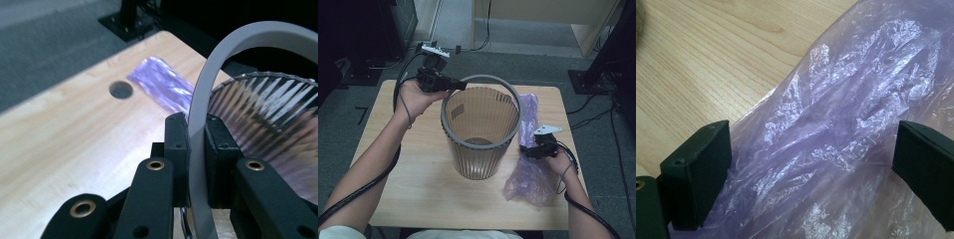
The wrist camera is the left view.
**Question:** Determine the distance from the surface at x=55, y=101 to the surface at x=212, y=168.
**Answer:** ~395 mm

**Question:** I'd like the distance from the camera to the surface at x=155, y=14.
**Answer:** ~1584 mm

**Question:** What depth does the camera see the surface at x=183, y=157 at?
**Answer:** ~79 mm

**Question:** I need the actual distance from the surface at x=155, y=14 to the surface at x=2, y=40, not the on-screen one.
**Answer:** ~980 mm

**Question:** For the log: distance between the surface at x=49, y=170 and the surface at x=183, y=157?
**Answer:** ~323 mm

